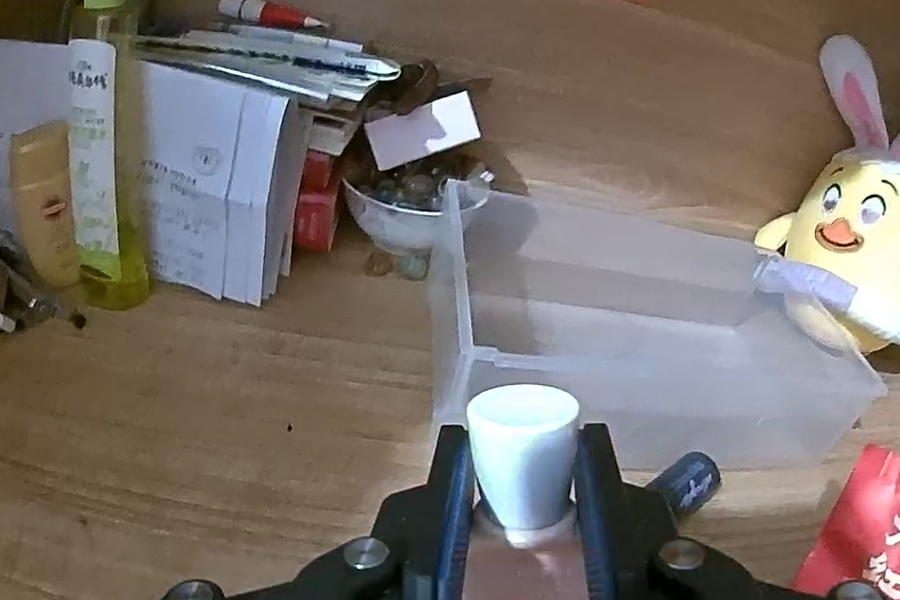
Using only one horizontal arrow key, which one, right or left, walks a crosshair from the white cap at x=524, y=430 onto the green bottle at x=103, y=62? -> Left.
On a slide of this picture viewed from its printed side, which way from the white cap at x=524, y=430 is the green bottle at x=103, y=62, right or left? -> Left.
